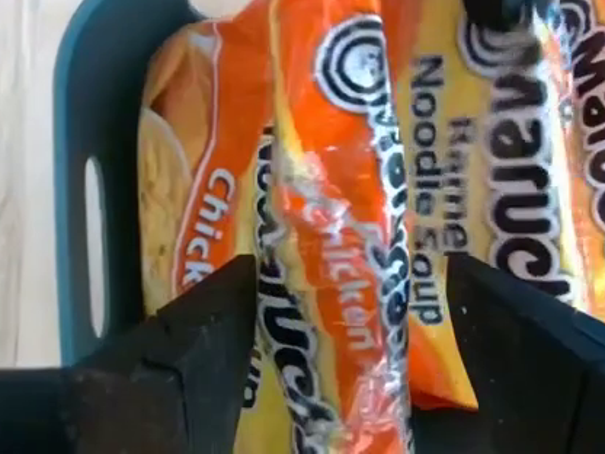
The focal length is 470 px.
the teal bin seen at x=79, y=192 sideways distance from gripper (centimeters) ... 7 left
